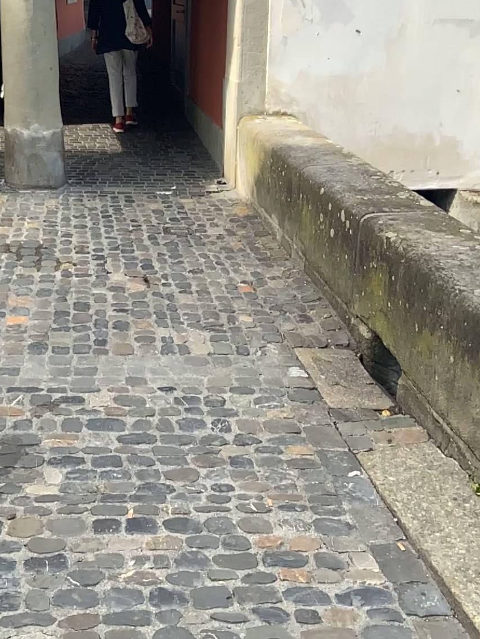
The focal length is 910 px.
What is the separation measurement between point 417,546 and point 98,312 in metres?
2.07

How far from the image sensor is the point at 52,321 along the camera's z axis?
13.6 ft

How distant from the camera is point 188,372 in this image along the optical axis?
379 cm

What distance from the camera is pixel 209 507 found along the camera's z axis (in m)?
2.88

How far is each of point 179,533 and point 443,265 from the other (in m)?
1.38

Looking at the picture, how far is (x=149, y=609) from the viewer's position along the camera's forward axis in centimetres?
238

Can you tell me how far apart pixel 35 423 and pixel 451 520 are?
1.47 meters

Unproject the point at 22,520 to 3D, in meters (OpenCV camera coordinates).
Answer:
(-0.65, 0.60, 2.71)

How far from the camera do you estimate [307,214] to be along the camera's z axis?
485cm

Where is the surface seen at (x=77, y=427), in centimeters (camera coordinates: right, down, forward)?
(-59, 39, 328)

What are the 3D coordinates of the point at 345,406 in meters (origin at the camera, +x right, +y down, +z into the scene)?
(0.42, 0.34, 3.63)

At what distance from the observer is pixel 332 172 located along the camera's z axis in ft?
15.0

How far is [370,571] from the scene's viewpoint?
8.57 feet

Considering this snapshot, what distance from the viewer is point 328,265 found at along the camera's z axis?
4640 mm

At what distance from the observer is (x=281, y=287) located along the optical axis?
16.1 feet
